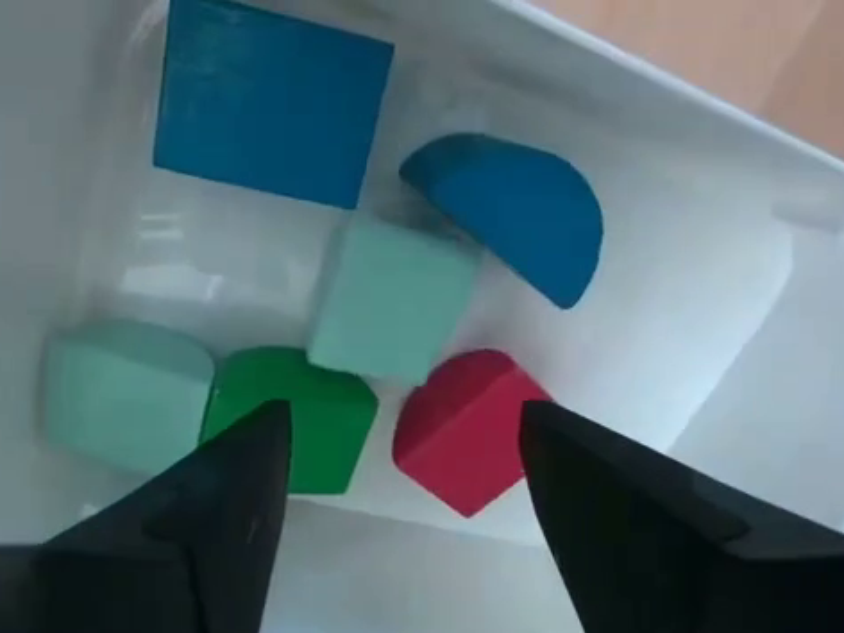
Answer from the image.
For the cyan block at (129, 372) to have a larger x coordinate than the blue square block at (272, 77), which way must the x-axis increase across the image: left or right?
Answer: left
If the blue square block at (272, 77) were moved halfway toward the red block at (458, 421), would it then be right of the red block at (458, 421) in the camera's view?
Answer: no
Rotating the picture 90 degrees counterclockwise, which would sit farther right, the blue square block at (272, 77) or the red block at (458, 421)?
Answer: the red block
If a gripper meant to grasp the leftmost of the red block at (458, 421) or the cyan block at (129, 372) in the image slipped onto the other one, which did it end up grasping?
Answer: the red block
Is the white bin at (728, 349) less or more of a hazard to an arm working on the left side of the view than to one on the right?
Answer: less
